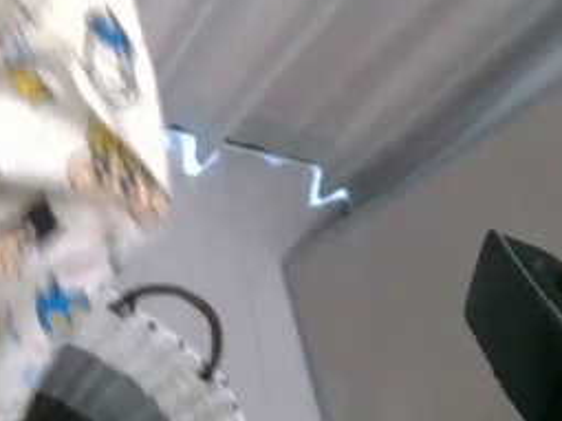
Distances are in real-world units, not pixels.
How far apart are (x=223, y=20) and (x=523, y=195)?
64.9 centimetres

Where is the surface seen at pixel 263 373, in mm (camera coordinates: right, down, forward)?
(-38, 338, 1475)

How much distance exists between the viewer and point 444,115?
68.09 inches

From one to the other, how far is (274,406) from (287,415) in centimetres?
3.4

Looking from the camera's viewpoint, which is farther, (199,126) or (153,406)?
(199,126)

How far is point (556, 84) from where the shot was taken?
133.1 cm

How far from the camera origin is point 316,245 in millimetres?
1642

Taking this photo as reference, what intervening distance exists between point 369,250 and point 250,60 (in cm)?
47.5

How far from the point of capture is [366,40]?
162.7 cm

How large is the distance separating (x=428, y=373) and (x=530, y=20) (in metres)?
0.744

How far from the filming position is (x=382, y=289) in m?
1.488

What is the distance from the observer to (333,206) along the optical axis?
1872 mm

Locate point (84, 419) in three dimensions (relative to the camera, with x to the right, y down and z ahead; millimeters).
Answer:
(-291, 312, 1016)

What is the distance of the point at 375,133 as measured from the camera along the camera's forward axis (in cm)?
182.6

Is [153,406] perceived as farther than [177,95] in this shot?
No

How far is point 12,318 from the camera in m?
0.406

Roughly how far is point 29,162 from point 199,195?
1.303m

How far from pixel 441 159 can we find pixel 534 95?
0.636ft

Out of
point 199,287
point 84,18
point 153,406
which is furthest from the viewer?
point 199,287

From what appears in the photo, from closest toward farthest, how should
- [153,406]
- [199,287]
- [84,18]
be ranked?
[84,18] → [153,406] → [199,287]

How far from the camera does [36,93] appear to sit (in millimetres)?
313

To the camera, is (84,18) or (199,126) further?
(199,126)

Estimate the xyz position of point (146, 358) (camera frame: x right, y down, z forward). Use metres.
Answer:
(-0.175, 0.193, 0.911)
